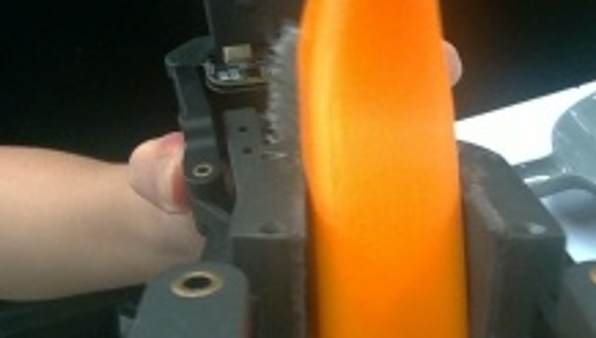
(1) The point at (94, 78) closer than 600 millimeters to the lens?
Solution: no
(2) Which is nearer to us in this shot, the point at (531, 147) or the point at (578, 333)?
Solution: the point at (578, 333)
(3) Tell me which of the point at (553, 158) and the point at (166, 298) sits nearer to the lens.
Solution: the point at (166, 298)
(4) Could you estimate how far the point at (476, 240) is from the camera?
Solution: approx. 80 millimeters
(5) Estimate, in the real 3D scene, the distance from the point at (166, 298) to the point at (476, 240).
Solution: approx. 42 millimeters
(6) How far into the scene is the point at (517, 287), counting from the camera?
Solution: approx. 75 millimeters
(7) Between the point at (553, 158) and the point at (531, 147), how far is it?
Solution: approx. 85 millimeters
